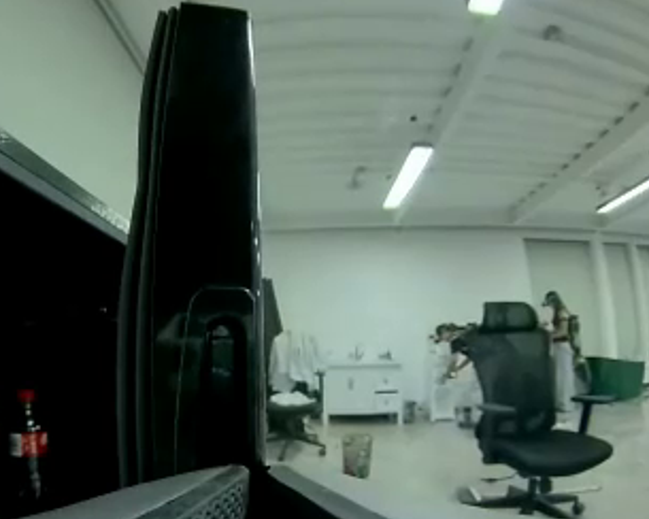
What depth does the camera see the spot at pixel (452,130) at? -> About 9.4 feet.
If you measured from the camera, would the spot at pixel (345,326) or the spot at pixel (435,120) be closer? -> The spot at pixel (435,120).
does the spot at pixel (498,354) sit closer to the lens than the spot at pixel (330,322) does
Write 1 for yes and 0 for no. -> 1
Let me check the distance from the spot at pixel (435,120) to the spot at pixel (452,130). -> About 0.8 feet.
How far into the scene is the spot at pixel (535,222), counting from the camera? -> About 16.3 feet.
